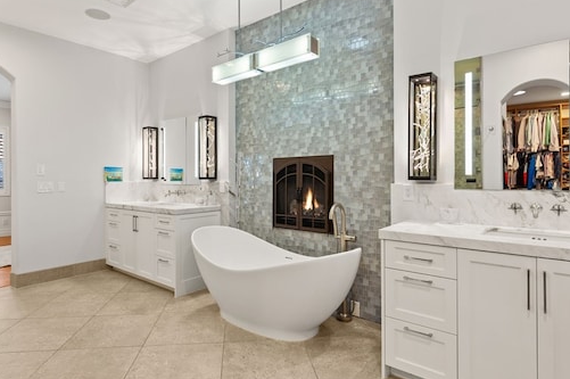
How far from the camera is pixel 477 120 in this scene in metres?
2.31

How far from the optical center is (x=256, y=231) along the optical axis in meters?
3.71

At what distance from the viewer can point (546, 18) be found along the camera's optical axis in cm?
208

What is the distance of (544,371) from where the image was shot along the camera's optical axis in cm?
164

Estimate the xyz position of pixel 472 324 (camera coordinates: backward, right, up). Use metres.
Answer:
(-1.80, 0.94, -0.68)

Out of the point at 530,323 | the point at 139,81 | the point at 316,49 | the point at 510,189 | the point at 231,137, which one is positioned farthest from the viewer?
the point at 139,81

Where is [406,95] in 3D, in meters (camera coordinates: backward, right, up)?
(-2.55, 0.89, 0.70)

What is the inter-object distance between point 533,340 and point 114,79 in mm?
4996

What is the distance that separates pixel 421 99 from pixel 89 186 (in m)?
3.97

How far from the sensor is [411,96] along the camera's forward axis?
8.12ft

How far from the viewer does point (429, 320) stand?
75.9 inches

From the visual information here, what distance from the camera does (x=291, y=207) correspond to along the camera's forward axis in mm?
3434

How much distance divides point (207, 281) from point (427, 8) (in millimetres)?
2662

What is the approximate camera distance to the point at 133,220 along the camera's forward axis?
3962mm

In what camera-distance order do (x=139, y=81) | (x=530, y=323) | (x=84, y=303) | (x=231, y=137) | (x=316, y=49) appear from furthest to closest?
1. (x=139, y=81)
2. (x=231, y=137)
3. (x=84, y=303)
4. (x=316, y=49)
5. (x=530, y=323)

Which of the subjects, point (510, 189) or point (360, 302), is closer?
point (510, 189)

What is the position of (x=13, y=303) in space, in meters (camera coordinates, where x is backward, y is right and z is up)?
(-3.21, -2.64, -1.10)

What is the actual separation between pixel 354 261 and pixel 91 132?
3743 mm

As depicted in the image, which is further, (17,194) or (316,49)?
(17,194)

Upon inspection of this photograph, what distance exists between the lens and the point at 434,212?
2.44 meters

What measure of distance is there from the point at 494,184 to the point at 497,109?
48cm

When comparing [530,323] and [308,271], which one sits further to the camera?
[308,271]

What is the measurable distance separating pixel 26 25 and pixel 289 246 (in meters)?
3.75
